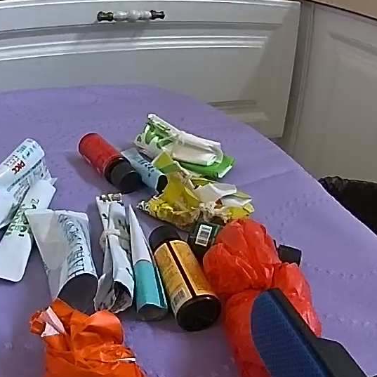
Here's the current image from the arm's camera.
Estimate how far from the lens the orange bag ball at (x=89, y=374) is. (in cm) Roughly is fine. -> Around 15 cm.
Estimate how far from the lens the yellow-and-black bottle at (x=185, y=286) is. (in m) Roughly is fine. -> Around 0.21 m.
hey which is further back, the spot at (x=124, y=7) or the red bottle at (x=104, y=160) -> The spot at (x=124, y=7).
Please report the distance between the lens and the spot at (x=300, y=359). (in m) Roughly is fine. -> Around 0.09 m.
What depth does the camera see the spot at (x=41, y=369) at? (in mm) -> Around 181 mm.
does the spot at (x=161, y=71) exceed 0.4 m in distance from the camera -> Yep.
